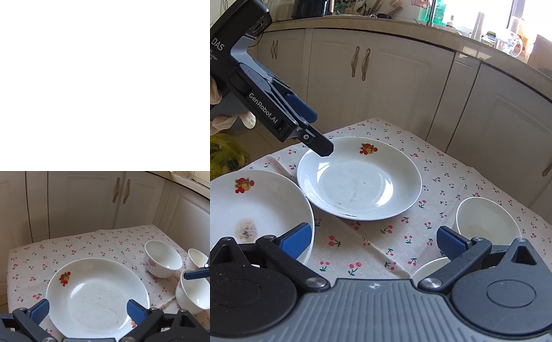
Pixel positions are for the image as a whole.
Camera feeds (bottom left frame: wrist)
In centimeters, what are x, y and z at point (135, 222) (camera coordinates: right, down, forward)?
(20.5, -22.3, 86.4)

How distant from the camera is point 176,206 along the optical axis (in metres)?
0.766

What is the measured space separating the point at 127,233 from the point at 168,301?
0.861 feet

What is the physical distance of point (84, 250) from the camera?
0.345 metres

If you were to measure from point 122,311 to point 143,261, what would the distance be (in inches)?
6.54

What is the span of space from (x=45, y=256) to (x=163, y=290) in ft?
0.961

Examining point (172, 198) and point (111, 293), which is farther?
point (172, 198)

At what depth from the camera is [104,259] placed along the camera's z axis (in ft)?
0.923

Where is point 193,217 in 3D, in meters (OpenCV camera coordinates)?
(0.549, -0.247, 0.681)

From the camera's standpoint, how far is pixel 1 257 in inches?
19.71

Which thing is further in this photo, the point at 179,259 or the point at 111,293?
the point at 179,259

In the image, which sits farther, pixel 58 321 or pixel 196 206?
pixel 196 206

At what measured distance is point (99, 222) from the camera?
71.3cm

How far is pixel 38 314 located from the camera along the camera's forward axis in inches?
4.02

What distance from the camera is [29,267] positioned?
267 millimetres

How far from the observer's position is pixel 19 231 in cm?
49.2

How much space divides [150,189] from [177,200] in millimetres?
194
